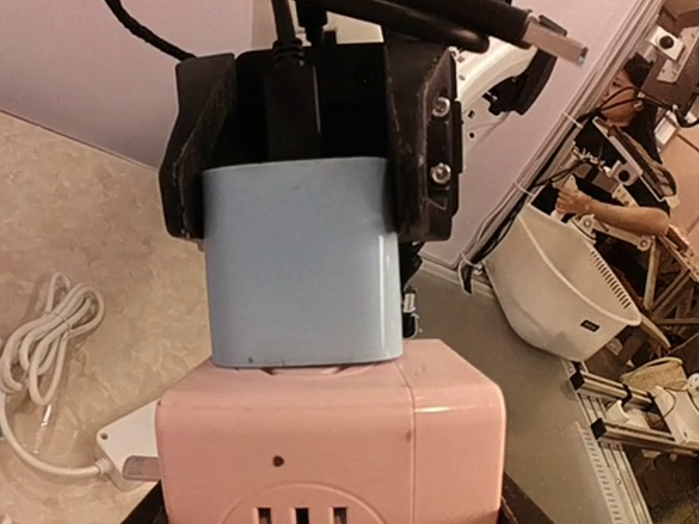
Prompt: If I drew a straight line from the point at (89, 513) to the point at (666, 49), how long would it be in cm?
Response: 98.0 centimeters.

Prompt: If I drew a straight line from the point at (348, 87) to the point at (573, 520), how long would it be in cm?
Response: 66.2 centimeters.

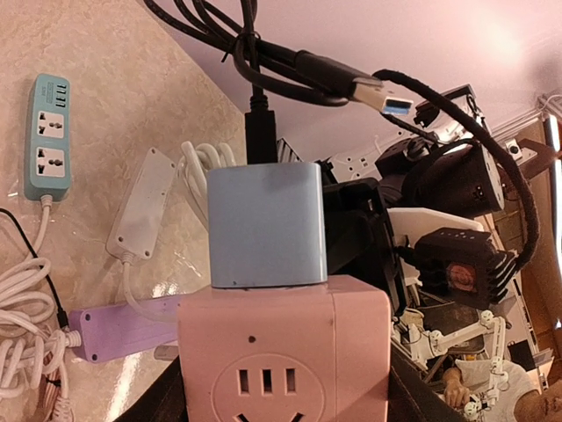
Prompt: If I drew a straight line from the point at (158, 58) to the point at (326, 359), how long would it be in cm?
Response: 61.8 centimeters.

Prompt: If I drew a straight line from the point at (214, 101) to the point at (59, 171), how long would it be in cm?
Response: 42.7 centimeters.

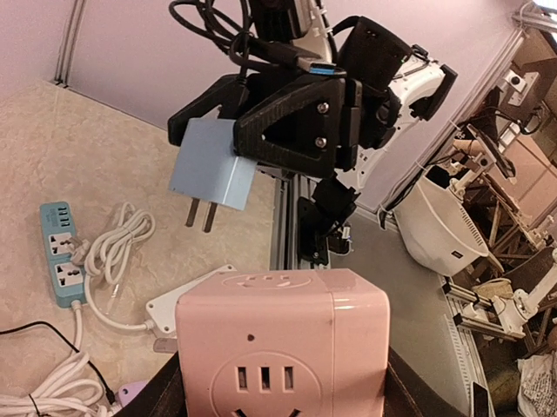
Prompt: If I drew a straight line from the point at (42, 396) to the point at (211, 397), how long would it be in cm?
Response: 28.7 centimeters.

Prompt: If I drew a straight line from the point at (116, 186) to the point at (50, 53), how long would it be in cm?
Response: 47.5 centimeters.

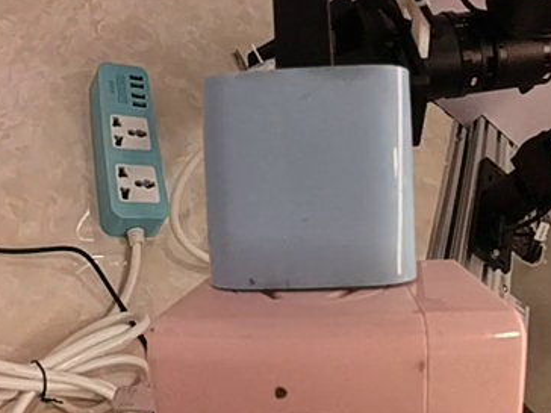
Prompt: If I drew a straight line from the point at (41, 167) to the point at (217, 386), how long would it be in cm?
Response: 38.1 centimeters.

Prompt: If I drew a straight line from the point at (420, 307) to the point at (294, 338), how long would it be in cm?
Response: 2.0 centimeters.

